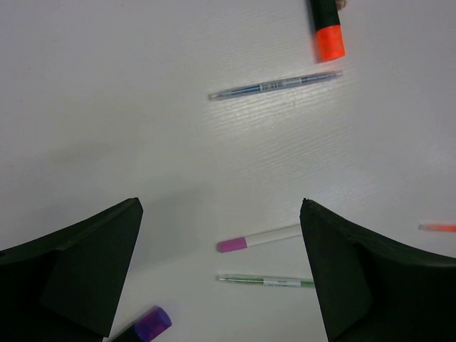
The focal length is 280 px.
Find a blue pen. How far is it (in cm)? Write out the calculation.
Location: (293, 82)
Endpoints: (208, 97), (341, 74)
Apparent span = sqrt((341 - 208)**2 + (97 - 74)**2) = 135 px
Real span ~ 15.7 cm
Depth = focal length * real span / apparent span = 280 * 15.7 / 135 = 32.6 cm
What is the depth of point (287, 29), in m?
0.30
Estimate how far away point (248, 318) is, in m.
0.34
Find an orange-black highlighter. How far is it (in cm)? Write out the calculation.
Location: (330, 42)
Endpoints: (315, 31), (340, 26)
Apparent span = sqrt((340 - 315)**2 + (31 - 26)**2) = 25 px
Real span ~ 2.6 cm
Depth = focal length * real span / apparent span = 280 * 2.6 / 25 = 29.1 cm
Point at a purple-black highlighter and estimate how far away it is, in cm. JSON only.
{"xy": [155, 320], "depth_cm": 30.1}
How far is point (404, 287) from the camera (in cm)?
6.0
